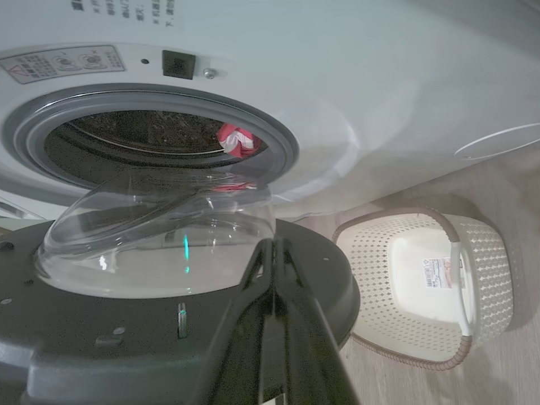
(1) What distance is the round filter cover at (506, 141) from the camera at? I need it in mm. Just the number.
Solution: 371
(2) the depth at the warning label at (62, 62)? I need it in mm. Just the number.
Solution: 209
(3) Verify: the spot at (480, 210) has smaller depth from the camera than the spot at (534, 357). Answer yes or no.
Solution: No
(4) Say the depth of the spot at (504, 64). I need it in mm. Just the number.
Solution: 223
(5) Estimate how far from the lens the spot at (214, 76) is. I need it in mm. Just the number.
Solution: 243
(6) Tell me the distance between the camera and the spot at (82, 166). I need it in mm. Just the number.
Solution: 433
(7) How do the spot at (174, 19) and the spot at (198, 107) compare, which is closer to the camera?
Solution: spot at (174, 19)
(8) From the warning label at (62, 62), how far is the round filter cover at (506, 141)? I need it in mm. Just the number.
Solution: 505
